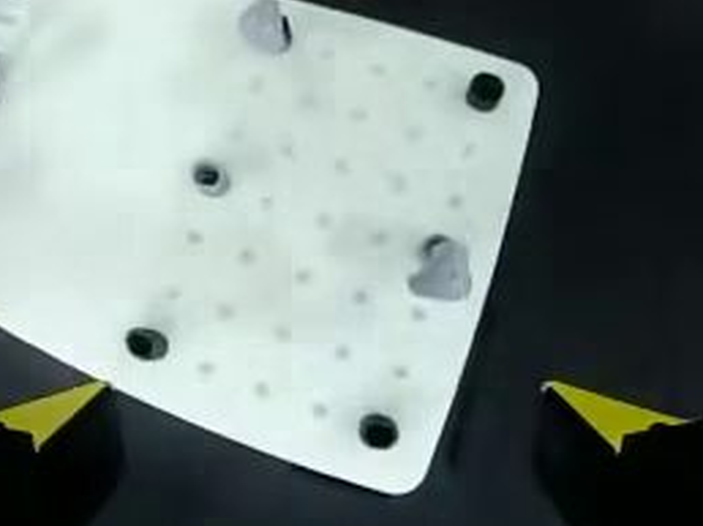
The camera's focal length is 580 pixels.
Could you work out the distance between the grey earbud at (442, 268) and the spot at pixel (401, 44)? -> 9.6 centimetres
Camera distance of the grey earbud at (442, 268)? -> Somewhere near 15.7 centimetres.
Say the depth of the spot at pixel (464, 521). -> 18.4 centimetres from the camera.
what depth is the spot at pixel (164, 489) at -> Approximately 18.7 centimetres.
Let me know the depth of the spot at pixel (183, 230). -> I'd say 19.5 centimetres.
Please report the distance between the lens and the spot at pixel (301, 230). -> The depth is 19.5 centimetres.
